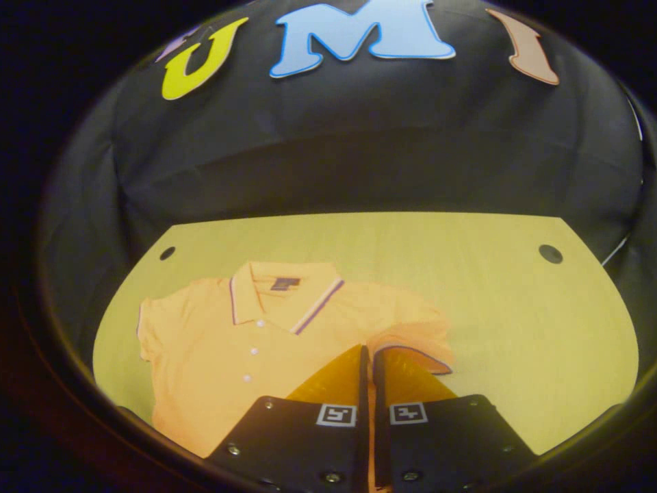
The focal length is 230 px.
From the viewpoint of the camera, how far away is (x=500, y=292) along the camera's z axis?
0.724 feet

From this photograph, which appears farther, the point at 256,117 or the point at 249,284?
the point at 256,117

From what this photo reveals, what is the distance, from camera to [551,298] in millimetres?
175

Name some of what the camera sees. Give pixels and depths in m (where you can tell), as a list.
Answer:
- collar (246, 297): 0.294 m
- table (512, 308): 0.194 m
- shirt (148, 329)

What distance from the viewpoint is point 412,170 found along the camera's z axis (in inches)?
14.65

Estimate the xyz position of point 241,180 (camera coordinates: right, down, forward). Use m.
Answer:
(-0.213, -0.175, 0.472)

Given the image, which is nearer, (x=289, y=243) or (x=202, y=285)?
(x=202, y=285)

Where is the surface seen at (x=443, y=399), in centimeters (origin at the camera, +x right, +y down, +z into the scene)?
(4.1, 6.9, 5.7)

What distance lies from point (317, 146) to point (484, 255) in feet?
1.226

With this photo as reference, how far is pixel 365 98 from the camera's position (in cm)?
30.3

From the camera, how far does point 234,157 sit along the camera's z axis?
43.8 centimetres

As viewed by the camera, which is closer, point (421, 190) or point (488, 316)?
point (488, 316)

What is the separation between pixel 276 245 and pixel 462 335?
0.350m

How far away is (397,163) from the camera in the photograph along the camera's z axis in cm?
37.1

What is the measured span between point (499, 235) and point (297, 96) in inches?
19.31

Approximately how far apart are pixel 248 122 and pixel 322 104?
0.168 meters

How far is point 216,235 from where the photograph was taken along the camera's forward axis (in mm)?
497

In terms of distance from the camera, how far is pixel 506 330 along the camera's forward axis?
0.571ft
